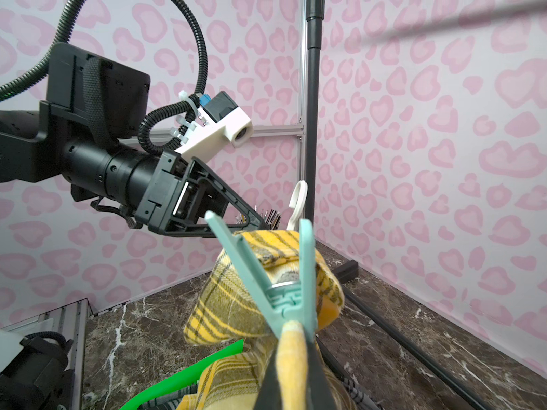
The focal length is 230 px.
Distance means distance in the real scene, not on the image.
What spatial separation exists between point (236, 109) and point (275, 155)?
0.616m

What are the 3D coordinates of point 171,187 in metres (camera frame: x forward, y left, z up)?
(0.196, 0.082, 0.013)

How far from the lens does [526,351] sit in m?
0.442

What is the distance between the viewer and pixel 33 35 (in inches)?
19.09

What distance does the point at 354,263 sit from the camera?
26.69 inches

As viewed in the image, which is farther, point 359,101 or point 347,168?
point 347,168

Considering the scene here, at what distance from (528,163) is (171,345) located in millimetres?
800

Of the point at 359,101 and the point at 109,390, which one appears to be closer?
the point at 109,390

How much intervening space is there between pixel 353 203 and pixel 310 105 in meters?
0.406

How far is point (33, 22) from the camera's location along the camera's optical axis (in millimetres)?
481

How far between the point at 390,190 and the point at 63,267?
878 mm

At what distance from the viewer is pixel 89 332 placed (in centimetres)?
55.9

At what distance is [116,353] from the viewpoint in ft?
1.657

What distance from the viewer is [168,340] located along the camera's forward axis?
0.526 metres

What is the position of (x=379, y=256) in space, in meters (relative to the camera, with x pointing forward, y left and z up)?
(0.708, -0.343, -0.154)

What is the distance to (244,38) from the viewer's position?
68.8 centimetres

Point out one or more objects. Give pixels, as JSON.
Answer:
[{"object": "mint-teal clothespin", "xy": [285, 295]}]
